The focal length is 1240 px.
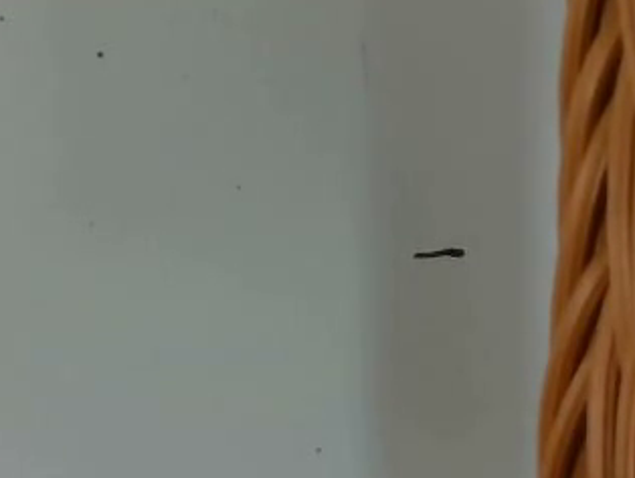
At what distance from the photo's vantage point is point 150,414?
0.906 ft

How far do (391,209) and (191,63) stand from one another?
0.203 feet

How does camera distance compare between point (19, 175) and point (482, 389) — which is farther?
point (482, 389)

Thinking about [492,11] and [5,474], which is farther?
[492,11]

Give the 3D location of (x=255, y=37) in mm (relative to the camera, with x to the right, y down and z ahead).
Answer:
(-14, -44, 277)

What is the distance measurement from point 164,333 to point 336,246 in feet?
0.152

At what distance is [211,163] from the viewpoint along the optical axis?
0.276m

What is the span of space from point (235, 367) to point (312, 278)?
28mm

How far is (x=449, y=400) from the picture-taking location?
0.314 m

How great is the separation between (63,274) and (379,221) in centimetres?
7.8

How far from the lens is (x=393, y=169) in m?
0.300

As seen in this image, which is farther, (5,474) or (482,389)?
(482,389)

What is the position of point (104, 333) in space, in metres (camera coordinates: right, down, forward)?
(-0.047, 0.021, 0.270)

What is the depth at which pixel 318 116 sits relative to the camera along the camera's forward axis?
28.7 centimetres

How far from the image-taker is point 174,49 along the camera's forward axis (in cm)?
26.9

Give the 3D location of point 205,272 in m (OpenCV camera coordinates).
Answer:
(-0.025, 0.007, 0.278)

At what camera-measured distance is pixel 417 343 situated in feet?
1.008

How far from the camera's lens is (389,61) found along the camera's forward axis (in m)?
0.297

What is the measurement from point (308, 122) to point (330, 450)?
0.079 m

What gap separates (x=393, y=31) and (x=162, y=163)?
0.214 feet

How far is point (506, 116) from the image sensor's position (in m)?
0.315
